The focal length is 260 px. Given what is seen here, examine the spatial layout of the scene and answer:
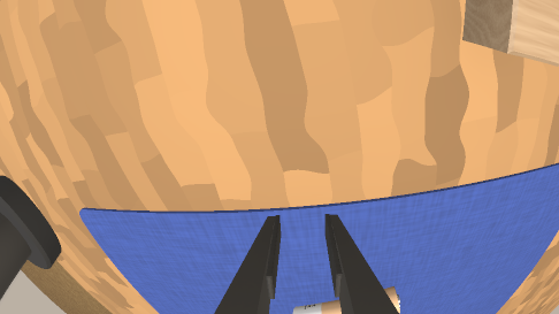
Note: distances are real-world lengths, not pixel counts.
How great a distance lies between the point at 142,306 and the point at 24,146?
0.168 metres

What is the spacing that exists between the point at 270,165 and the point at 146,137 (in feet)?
0.173

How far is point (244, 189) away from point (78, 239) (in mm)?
151

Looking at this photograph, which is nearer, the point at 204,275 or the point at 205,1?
the point at 205,1

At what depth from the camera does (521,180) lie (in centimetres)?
9.4

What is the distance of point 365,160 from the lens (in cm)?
9.6

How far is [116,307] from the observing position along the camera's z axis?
0.212 m

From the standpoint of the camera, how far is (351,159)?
0.316 ft

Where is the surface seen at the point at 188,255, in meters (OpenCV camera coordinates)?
(-0.052, 0.056, 0.135)

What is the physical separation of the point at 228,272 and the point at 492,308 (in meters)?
0.272

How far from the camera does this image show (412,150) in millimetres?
92

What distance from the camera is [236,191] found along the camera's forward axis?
0.109 m

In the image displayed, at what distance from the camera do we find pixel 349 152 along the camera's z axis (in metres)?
0.095

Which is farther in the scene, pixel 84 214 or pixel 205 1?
pixel 84 214

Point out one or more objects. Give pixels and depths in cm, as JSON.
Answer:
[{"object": "block", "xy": [515, 10], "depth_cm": 4.0}]

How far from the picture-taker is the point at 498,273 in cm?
13.9

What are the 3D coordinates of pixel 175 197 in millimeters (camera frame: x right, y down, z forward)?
(-48, 19, 114)
